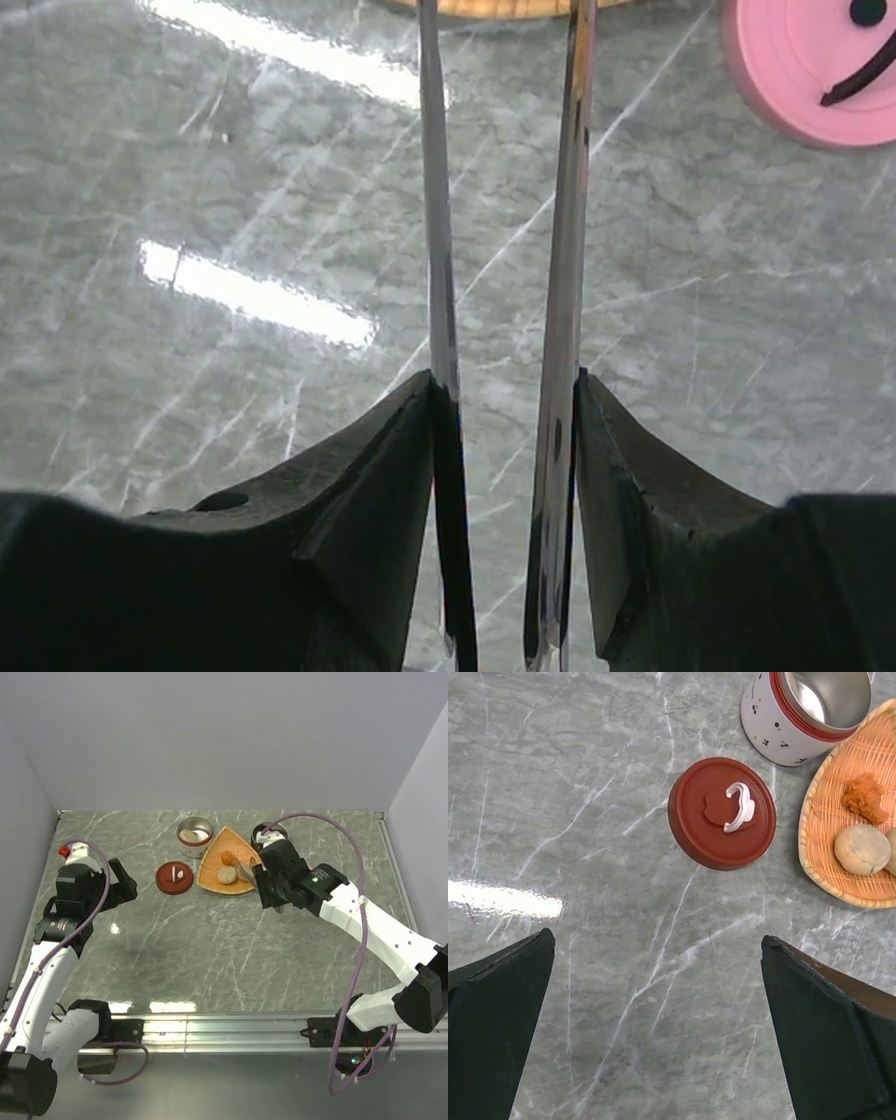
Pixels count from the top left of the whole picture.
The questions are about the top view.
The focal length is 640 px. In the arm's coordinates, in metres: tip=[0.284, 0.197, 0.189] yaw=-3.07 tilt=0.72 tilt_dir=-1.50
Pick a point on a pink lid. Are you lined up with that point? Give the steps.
Pink lid: pixel (861, 30)
Where the gripper would land if lowered vertically: (519, 290)
Error right in the image ≈ 0.158 m
Error up in the image ≈ 0.123 m
Image right, in the arm's axes = (cos(yaw), sin(yaw)) = (cos(-3.07), sin(-3.07)) = (-0.997, -0.072)
Image up, in the arm's axes = (-sin(yaw), cos(yaw)) = (0.072, -0.997)
Move = error right * image right + error up * image up = 0.158 * (-0.997, -0.072) + 0.123 * (0.072, -0.997) = (-0.149, -0.134) m
Target = tip + move = (0.284, 0.197) + (-0.149, -0.134) = (0.135, 0.063) m
Length of the move = sqrt((-0.149)^2 + (-0.134)^2) = 0.200 m
Lined up (within 0.02 m)? 0.200 >= 0.02, so no
